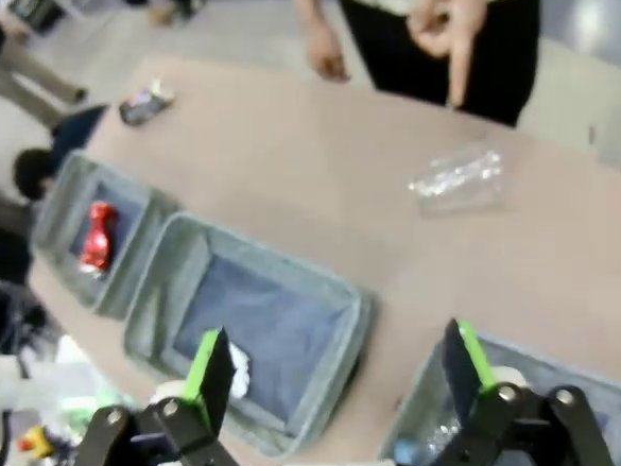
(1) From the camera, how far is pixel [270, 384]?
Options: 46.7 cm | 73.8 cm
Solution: 46.7 cm
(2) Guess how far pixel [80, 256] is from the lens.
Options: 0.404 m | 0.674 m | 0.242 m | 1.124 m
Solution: 0.674 m
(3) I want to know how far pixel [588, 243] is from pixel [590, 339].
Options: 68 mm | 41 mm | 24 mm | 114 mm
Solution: 114 mm
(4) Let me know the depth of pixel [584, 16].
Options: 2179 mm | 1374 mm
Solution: 1374 mm
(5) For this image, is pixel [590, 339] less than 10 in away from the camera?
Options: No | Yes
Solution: No
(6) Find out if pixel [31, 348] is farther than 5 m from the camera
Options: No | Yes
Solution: No
